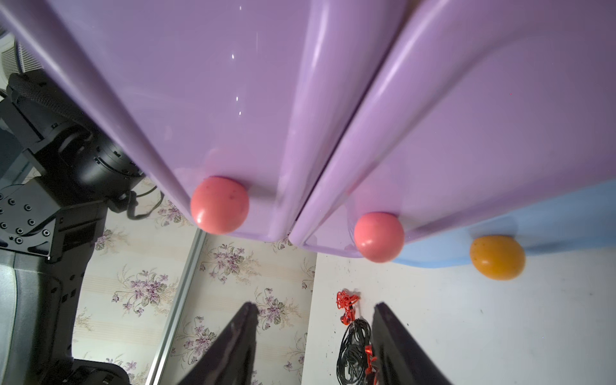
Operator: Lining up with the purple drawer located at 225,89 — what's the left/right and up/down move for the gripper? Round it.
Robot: Along its own axes, the gripper should go toward the purple drawer located at 225,89 by 1 inch left and 3 inches up.
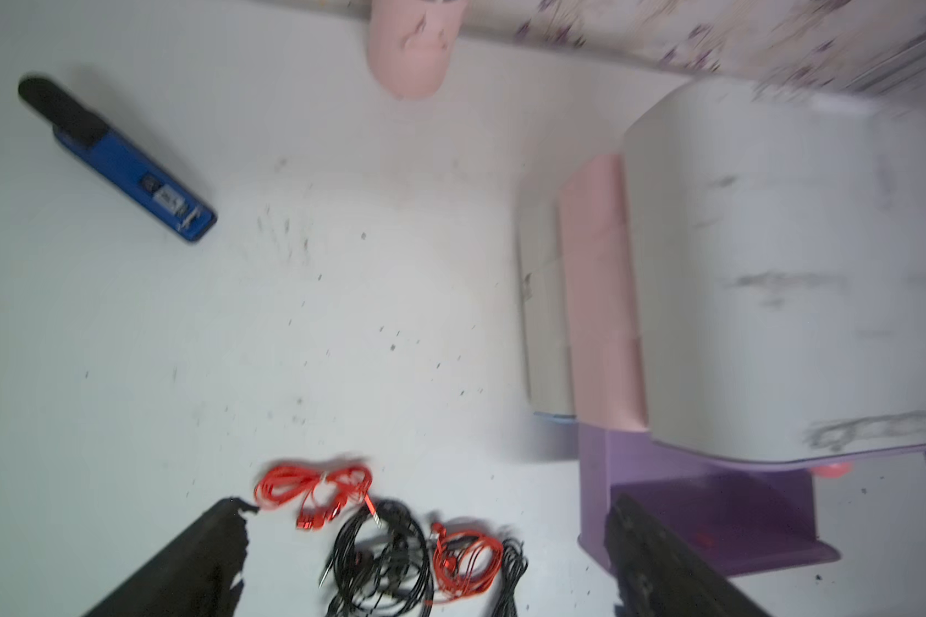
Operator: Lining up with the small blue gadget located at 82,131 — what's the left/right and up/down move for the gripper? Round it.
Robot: Along its own axes, the gripper should go toward the small blue gadget by 11 inches left and 3 inches up.
